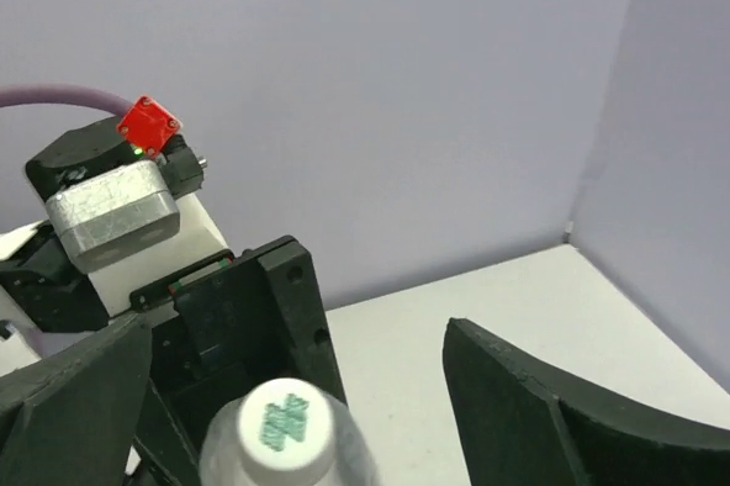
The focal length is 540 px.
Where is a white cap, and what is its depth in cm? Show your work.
Location: (286, 424)
Endpoints: (238, 436), (334, 436)
Apparent size = 334 - 238 = 96 px
Actual size ~ 2.9 cm
Distance = focal length * actual size / apparent size = 540 * 2.9 / 96 = 16.3 cm
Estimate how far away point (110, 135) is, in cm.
26.4
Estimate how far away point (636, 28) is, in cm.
73.7
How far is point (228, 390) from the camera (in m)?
0.26
